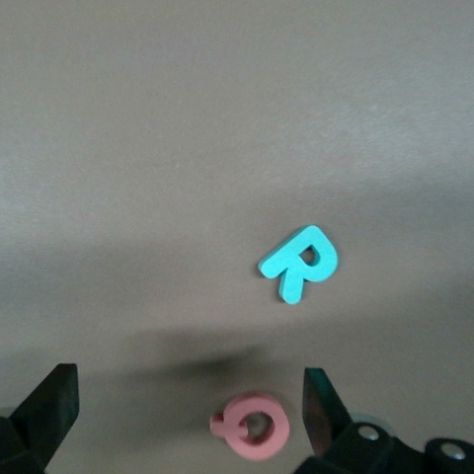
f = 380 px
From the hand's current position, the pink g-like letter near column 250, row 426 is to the right.
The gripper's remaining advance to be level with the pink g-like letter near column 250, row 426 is 2.6 cm.
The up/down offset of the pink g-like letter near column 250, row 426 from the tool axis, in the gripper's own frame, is 3.4 cm down.
